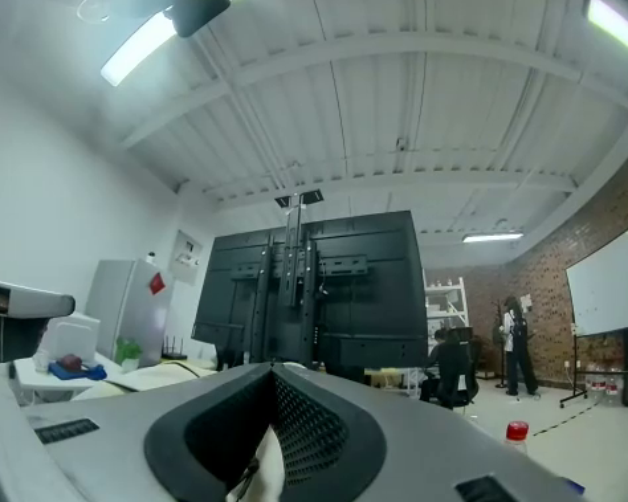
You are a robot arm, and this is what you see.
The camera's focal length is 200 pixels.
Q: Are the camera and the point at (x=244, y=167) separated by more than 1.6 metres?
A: Yep.
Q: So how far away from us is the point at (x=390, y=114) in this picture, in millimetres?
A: ~1713 millimetres.
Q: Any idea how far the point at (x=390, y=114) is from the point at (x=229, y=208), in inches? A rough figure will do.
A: ~91 inches.
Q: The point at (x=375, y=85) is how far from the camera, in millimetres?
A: ~1459 millimetres.
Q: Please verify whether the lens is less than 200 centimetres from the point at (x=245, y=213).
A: Nope.
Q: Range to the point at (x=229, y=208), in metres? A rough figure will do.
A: ~2.73 metres.
